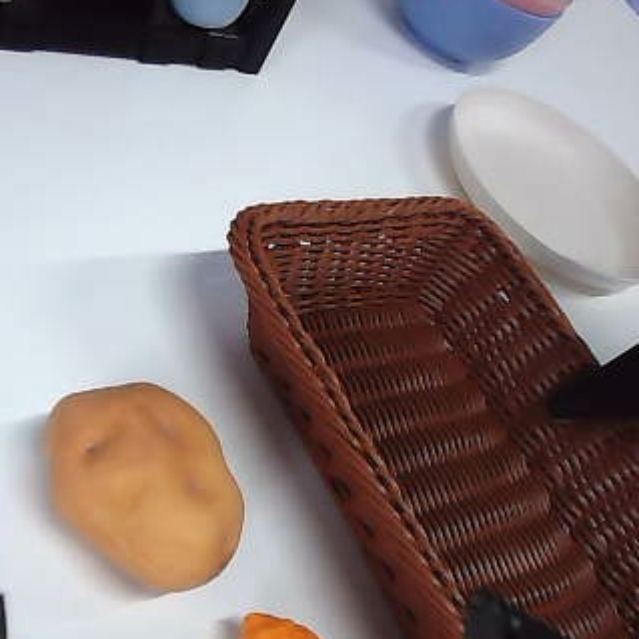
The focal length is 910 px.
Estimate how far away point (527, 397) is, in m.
0.491
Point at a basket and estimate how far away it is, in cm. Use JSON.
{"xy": [411, 341], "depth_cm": 51.2}
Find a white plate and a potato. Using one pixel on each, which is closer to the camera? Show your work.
White plate: pixel (579, 215), depth ≈ 71.9 cm
Potato: pixel (139, 475), depth ≈ 33.1 cm
Depths: 33.1 < 71.9
Closer: potato
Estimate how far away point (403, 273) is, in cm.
51.3
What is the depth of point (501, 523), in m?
0.460
